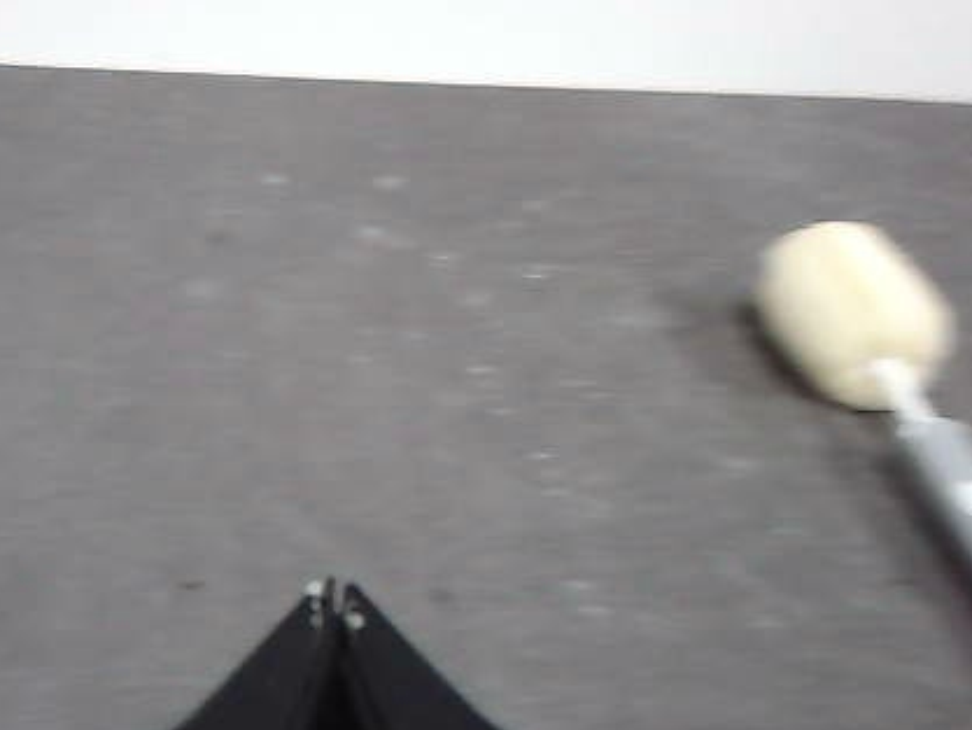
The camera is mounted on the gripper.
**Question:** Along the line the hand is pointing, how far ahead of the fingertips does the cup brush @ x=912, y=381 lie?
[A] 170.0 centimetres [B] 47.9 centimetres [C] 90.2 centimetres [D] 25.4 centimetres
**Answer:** [D] 25.4 centimetres

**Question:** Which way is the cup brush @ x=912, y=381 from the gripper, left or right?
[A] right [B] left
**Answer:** [A] right

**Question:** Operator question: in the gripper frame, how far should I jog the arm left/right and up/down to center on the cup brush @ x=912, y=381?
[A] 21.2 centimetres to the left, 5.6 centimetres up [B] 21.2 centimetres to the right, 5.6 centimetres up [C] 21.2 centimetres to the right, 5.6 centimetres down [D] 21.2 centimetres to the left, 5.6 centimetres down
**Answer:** [C] 21.2 centimetres to the right, 5.6 centimetres down

